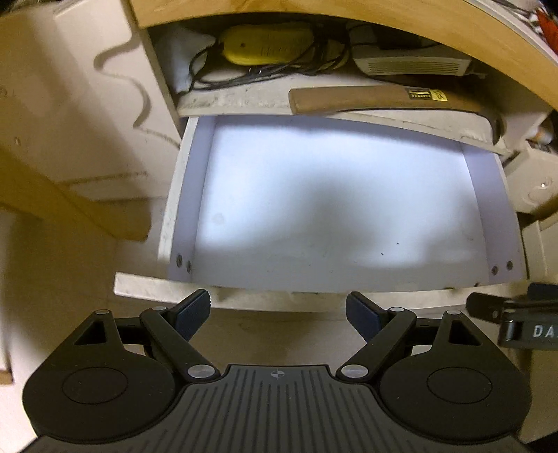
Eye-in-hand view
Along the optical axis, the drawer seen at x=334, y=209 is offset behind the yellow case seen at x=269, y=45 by 8 centimeters.
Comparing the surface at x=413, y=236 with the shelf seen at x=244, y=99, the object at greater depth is the surface at x=413, y=236.
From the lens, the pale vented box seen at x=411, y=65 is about 23 centimeters away.
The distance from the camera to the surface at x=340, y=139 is 34 centimeters.
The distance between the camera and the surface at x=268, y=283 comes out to 28 centimeters.
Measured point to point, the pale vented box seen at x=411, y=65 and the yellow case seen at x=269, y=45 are 17 centimeters apart.
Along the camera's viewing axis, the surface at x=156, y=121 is 24 centimeters out.
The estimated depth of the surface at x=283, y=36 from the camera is 22 centimeters.
